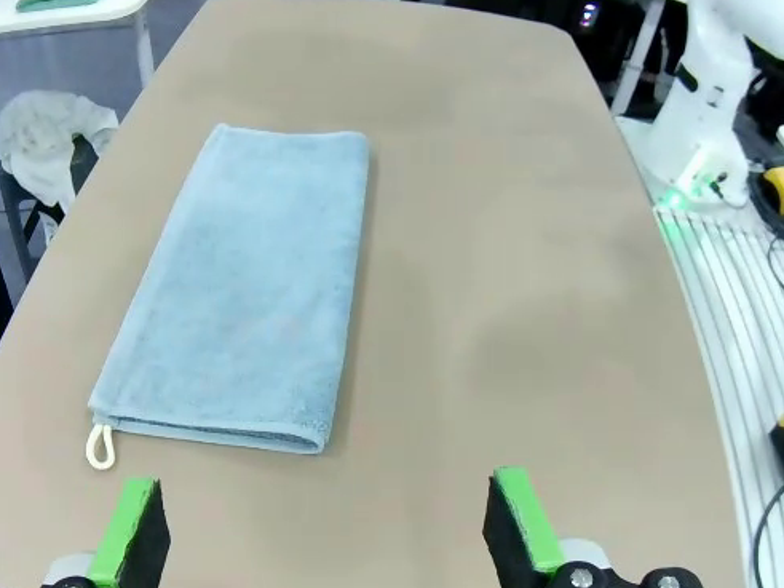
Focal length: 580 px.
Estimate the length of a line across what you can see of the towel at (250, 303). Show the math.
Physical span ≈ 17.6 cm
Edges: (137, 288), (349, 317)
Apparent span = sqrt((349 - 137)^2 + (317 - 288)^2) = 214 px
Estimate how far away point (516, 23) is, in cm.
82.4
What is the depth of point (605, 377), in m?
0.427
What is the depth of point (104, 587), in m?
0.095
